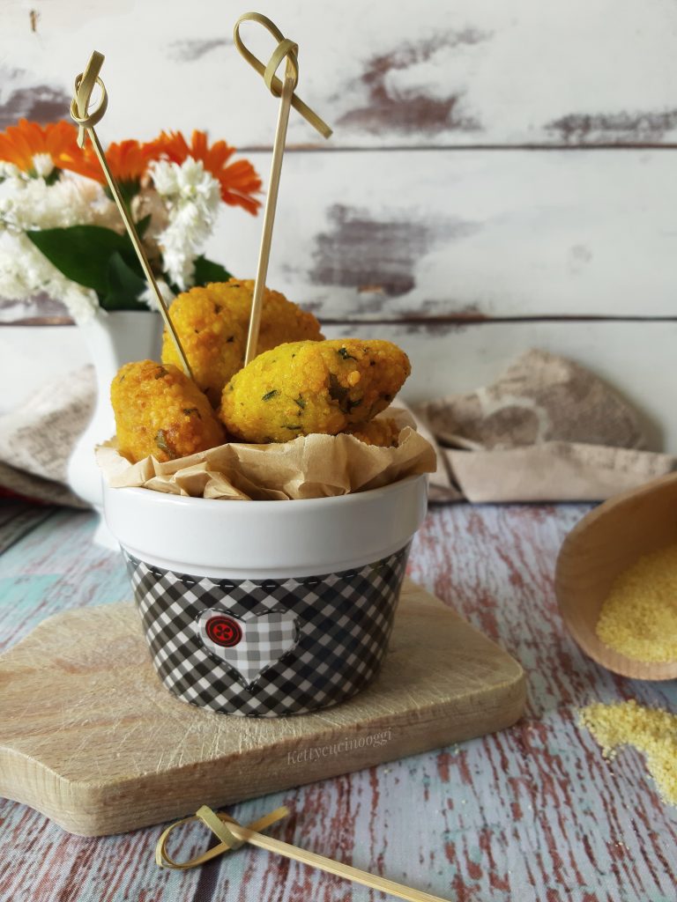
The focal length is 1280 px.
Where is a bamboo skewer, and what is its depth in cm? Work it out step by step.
Pixel: (278, 148)
Opposite edges: (252, 359), (278, 29)
Span in the image = sqrt((278 - 252)**2 + (359 - 29)**2) = 331 px
Actual span ~ 9.7 cm
Depth = focal length * actual span / span in the image = 1280 * 9.7 / 331 = 37.5 cm
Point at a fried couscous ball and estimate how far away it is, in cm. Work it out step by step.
Pixel: (311, 388)
Opposite edges: (219, 412), (409, 365)
Span in the image = sqrt((409 - 219)**2 + (412 - 365)**2) = 196 px
Actual span ~ 5.5 cm
Depth = focal length * actual span / span in the image = 1280 * 5.5 / 196 = 35.9 cm
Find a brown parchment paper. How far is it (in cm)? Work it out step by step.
Pixel: (278, 467)
Opposite edges: (105, 476), (435, 456)
Span in the image = sqrt((435 - 105)**2 + (476 - 456)**2) = 331 px
Actual span ~ 9.3 cm
Depth = focal length * actual span / span in the image = 1280 * 9.3 / 331 = 36.0 cm
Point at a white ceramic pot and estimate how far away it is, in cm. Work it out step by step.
Pixel: (266, 592)
Opposite edges: (137, 597), (399, 587)
Span in the image = sqrt((399 - 137)**2 + (597 - 587)**2) = 262 px
Actual span ~ 7.6 cm
Depth = focal length * actual span / span in the image = 1280 * 7.6 / 262 = 37.1 cm
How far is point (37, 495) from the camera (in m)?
0.645
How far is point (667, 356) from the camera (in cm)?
73.8
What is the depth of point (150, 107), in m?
0.698
